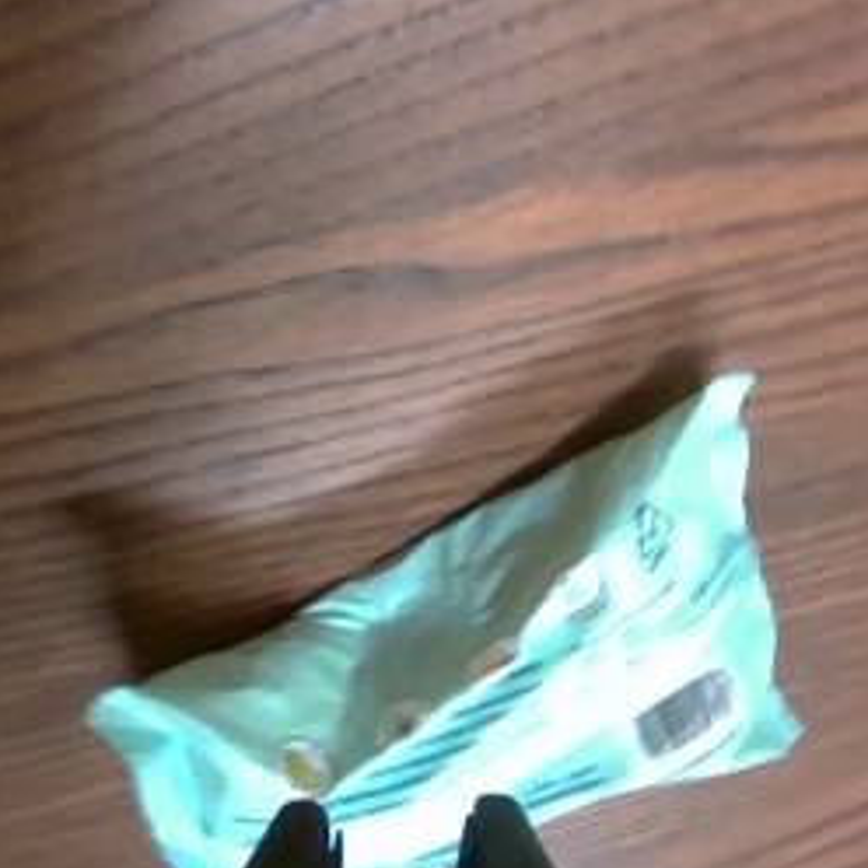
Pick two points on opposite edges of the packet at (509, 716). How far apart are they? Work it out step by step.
Actual size ≈ 5.6 cm
Edge pixels: (417, 544), (561, 813)
Apparent size = √((561 − 417)² + (813 − 544)²) = 305 px
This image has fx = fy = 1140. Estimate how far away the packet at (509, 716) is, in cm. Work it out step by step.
Depth = focal length × actual size ÷ apparent size = 1140 × 5.6 ÷ 305 = 20.9 cm
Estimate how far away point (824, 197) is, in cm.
20.0
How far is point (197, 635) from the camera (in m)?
0.221
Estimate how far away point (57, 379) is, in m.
0.192
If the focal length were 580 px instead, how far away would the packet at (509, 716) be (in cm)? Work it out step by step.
Depth = focal length × actual size ÷ apparent size = 580 × 5.6 ÷ 305 = 10.6 cm
